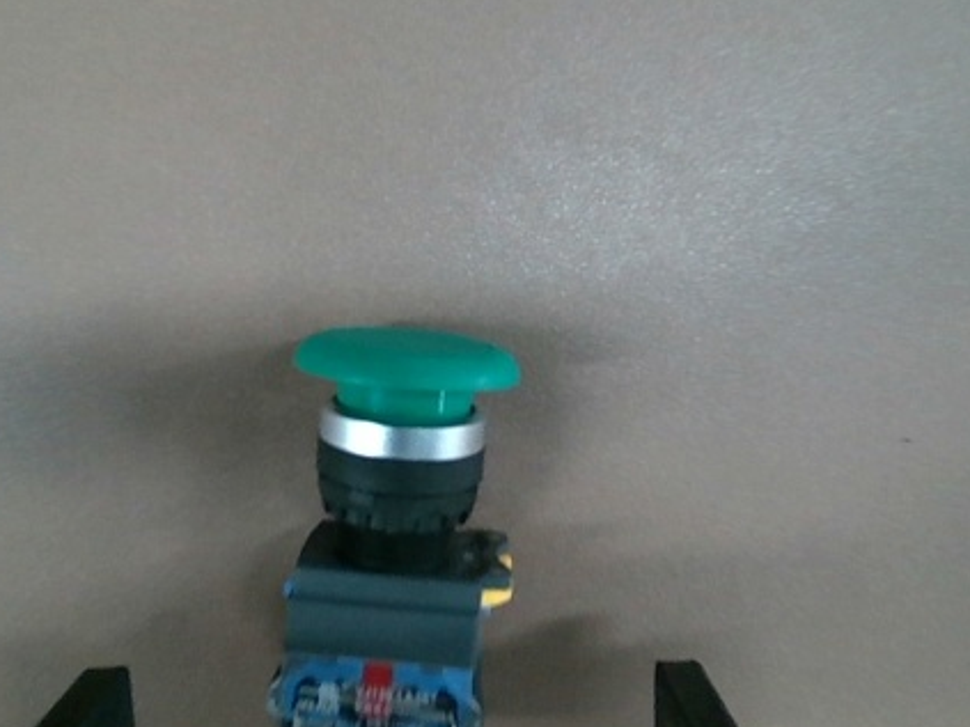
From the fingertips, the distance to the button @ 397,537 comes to 3 cm.
